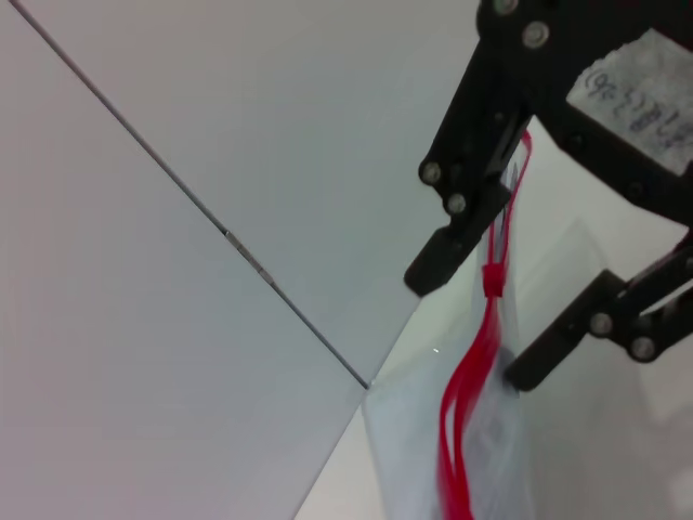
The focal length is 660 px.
Where along the depth axis is point column 40, row 171, counting from the camera in millimetres? Leave out the unit. 302
Can you tell if point column 230, row 81 is closer to the camera than point column 617, row 231? Write 1 for yes and 0 for no. 1
Can you tell how much farther the camera is from point column 378, row 225 than from point column 49, row 503 in millimetres? Leave out the unit. 145
